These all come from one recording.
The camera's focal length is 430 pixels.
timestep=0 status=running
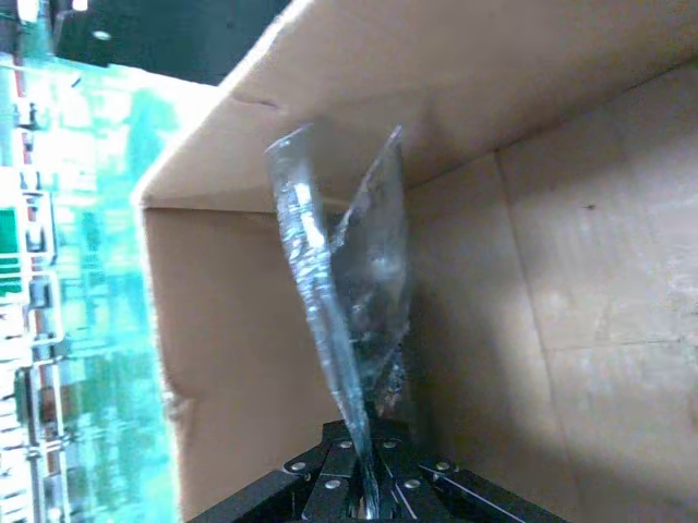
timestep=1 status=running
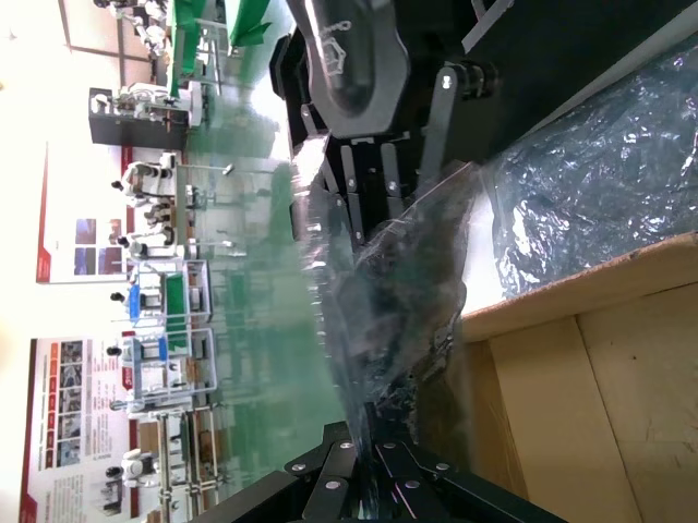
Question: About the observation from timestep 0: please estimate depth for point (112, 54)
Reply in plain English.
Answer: Close to 39 centimetres.

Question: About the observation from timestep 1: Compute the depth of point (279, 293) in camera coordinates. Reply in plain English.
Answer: It's 366 centimetres away.

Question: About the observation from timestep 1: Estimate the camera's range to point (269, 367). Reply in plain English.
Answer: 393 centimetres.

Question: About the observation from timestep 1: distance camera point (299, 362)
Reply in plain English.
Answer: It's about 327 centimetres away.

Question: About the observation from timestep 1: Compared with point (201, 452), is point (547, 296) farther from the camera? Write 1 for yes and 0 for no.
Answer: 0

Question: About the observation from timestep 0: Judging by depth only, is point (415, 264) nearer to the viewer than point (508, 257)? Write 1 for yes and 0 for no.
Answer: 0

